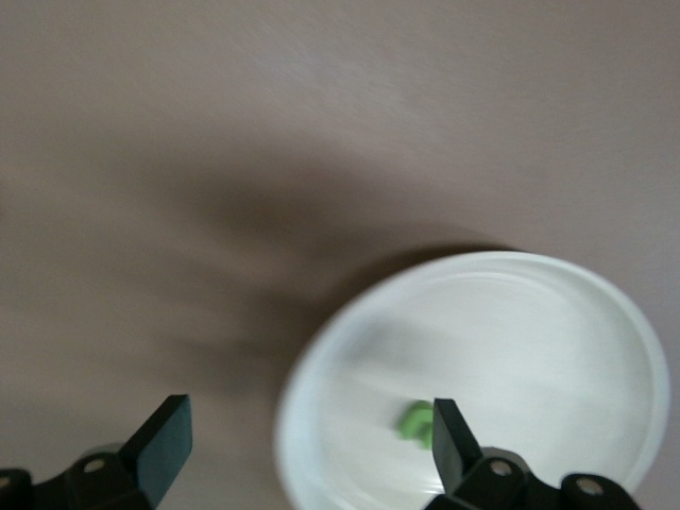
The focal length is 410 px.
Camera distance of the point at [114, 295]? Round it.
Answer:
The point at [114, 295] sits about 20 cm away.
How far away from the viewer does the beige plate at [553, 320] sit? Round it.
Answer:
It's roughly 22 cm from the lens.
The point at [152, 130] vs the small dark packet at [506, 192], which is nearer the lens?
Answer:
I don't see a small dark packet.
